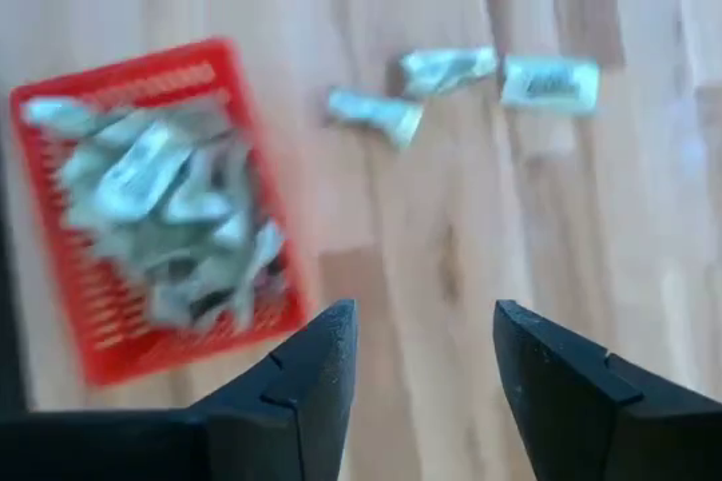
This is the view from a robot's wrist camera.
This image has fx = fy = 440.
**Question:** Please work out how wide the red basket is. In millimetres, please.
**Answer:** 112 millimetres.

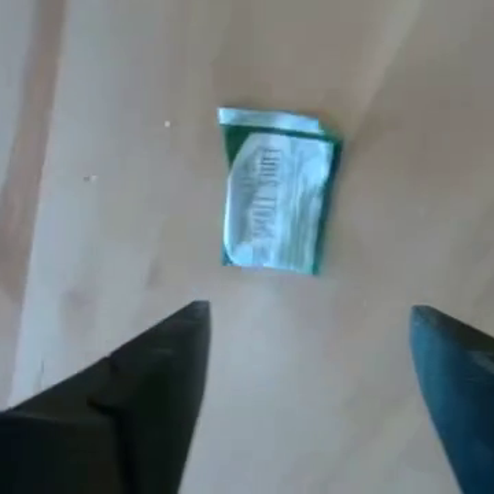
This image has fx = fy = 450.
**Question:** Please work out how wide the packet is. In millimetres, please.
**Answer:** 32 millimetres.

